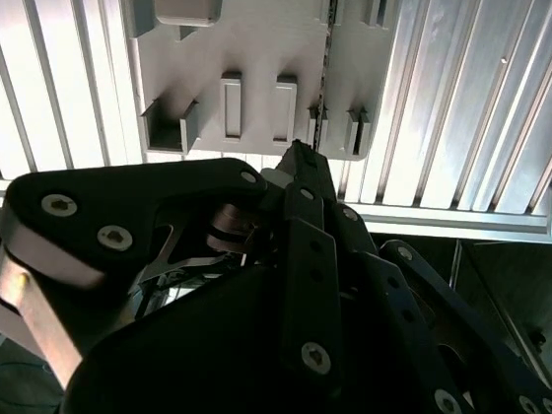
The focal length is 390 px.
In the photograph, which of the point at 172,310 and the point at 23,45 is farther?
the point at 23,45

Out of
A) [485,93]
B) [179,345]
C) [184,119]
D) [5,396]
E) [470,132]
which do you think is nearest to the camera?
[179,345]

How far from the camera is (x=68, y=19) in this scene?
1.039ft

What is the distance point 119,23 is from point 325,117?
189mm

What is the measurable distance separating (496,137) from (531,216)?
10.9 centimetres

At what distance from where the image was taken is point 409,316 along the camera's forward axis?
0.292 feet

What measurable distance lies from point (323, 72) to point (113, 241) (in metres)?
0.286

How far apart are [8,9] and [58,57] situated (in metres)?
0.049

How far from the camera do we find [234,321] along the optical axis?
7.5 centimetres

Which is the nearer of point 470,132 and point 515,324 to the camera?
point 470,132

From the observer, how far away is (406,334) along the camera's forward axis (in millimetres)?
82

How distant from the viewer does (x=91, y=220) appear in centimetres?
7.6

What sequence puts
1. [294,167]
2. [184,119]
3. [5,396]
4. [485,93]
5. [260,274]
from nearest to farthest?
1. [260,274]
2. [294,167]
3. [184,119]
4. [485,93]
5. [5,396]

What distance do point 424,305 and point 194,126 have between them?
282mm

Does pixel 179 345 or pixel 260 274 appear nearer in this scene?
pixel 179 345

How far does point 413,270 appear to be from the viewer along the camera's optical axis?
11.8 cm

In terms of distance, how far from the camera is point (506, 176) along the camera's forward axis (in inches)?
15.20

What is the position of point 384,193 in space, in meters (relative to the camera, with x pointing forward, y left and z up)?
(0.401, -0.112, 0.014)

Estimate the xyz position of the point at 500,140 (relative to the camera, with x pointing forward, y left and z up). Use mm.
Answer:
(362, -211, 63)

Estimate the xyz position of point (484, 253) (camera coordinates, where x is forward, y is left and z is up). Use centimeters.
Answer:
(141.3, -75.7, -17.0)

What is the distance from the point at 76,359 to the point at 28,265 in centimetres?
2.2

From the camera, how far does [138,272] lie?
75mm

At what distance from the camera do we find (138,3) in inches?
10.91
